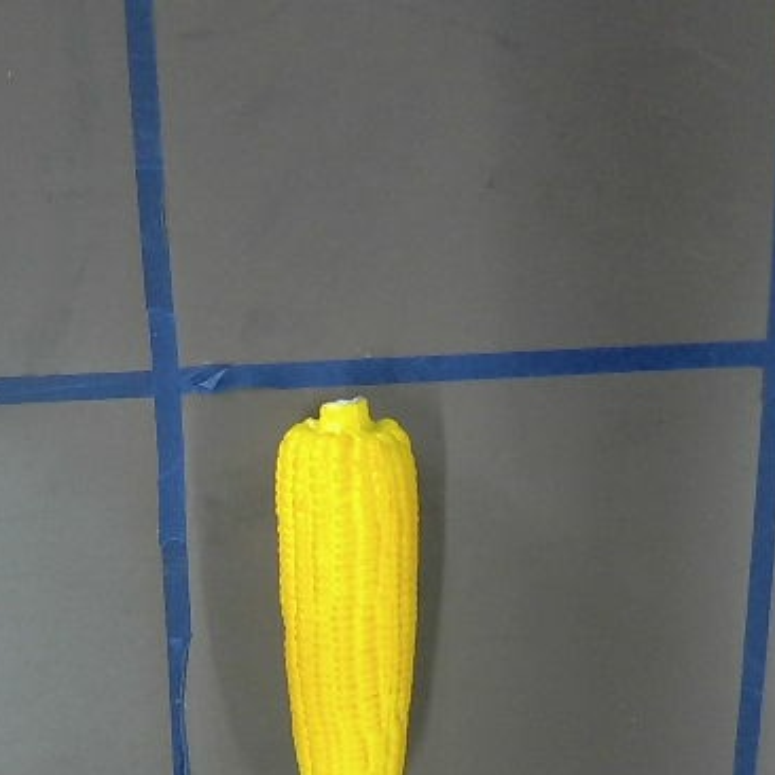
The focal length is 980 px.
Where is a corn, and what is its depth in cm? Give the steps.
Pixel: (346, 464)
Edges: (284, 640), (413, 634)
Span in pixels = sqrt((413 - 284)^2 + (640 - 634)^2) = 129 px
Actual span: about 4.8 cm
Depth = focal length * actual span / span in pixels = 980 * 4.8 / 129 = 36.5 cm
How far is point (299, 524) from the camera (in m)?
0.352
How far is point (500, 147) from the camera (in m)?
0.360
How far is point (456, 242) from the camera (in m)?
0.367
